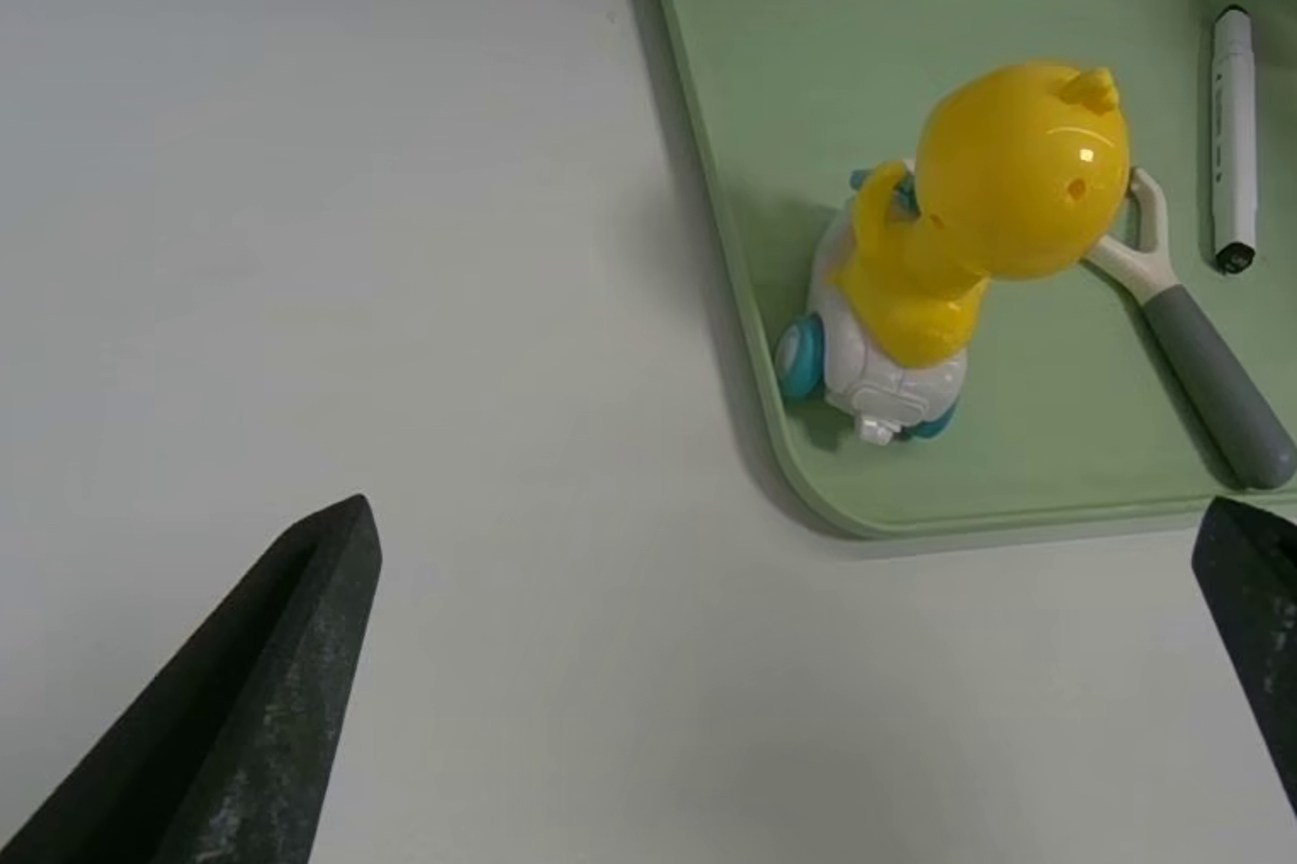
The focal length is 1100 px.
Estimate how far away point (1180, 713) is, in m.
0.37
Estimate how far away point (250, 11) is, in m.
0.32
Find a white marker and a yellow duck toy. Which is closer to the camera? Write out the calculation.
White marker: at (1231, 29), depth ≈ 50.4 cm
Yellow duck toy: at (1005, 208), depth ≈ 26.9 cm
Compare the depths: 26.9 < 50.4
Answer: yellow duck toy
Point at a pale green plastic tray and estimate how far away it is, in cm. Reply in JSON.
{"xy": [823, 43], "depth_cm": 41.1}
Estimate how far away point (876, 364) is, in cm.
32.1
